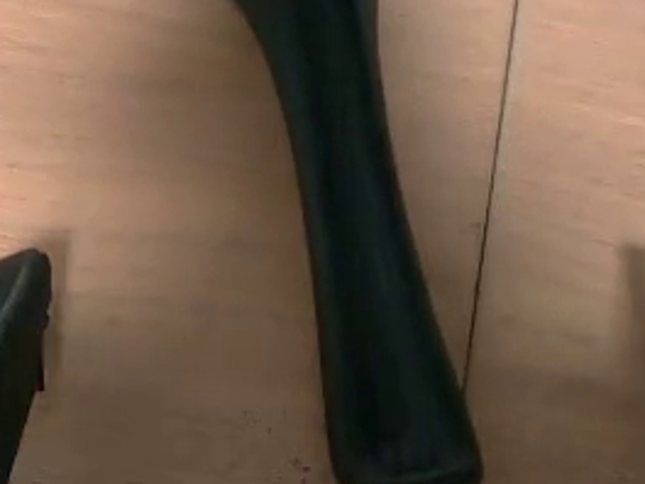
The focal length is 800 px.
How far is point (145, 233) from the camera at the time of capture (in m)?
0.129

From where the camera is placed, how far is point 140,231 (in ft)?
0.423

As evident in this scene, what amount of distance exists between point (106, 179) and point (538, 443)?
0.080m

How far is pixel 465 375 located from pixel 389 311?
0.018 meters

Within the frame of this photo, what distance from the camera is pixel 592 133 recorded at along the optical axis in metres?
0.141

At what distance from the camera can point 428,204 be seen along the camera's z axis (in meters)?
0.134

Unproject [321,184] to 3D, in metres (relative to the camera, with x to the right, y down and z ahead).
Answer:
(0.000, -0.009, 0.125)

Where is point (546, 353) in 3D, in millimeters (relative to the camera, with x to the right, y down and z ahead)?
(35, 17, 125)

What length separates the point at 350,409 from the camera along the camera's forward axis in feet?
0.370

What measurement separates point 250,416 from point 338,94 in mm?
53

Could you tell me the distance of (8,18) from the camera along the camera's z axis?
14.4 cm

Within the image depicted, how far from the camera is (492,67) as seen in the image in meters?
0.148

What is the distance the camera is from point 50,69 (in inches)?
5.50

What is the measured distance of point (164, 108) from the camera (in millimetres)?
138

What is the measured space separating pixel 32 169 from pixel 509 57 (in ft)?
0.283

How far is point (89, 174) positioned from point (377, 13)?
0.200ft

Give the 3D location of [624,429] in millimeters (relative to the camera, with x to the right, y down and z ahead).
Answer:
(46, 28, 121)

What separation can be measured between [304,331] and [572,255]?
45 mm
